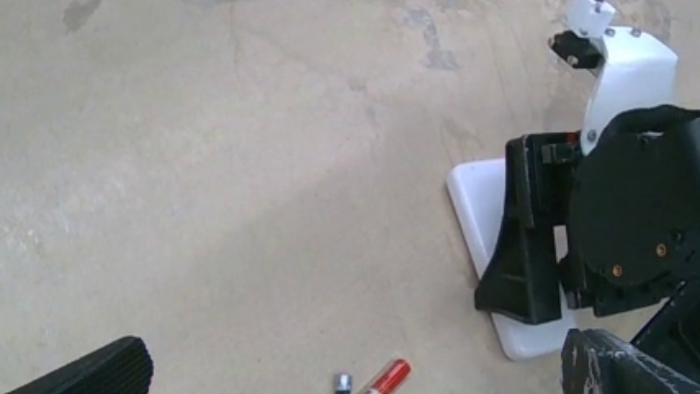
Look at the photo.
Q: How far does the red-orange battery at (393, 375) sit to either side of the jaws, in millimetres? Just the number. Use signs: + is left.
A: -4
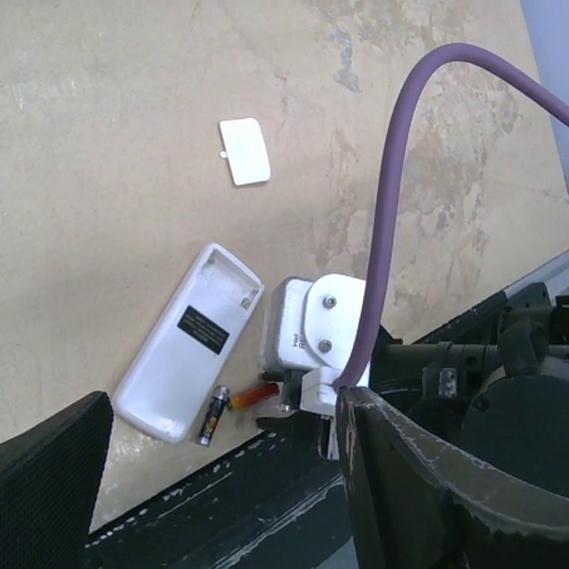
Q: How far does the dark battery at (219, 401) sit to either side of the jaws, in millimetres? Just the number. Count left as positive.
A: 20
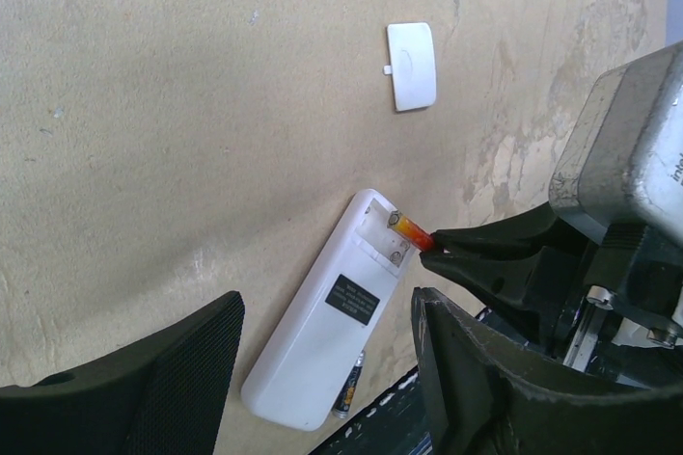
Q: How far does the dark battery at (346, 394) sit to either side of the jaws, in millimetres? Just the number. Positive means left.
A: -3
